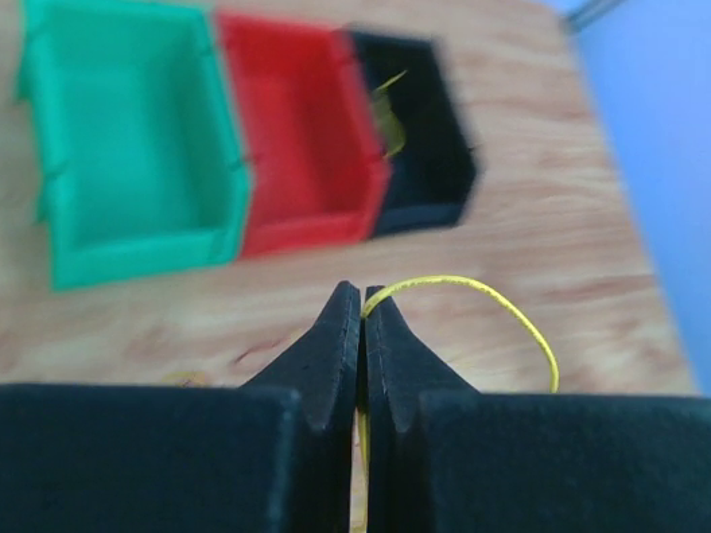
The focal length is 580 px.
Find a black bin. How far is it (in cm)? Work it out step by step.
Position in the image: (432, 162)
Edge pixels: (406, 38), (427, 228)
Apparent size = sqrt((427 - 406)^2 + (228 - 38)^2) = 191 px
True size ≈ 18.1 cm
Depth = focal length * true size / apparent size = 580 * 18.1 / 191 = 55.0 cm
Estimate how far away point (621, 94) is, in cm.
91.8
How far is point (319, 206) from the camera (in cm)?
51.4
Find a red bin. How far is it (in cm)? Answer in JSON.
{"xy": [314, 152], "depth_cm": 52.4}
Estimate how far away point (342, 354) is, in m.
0.092
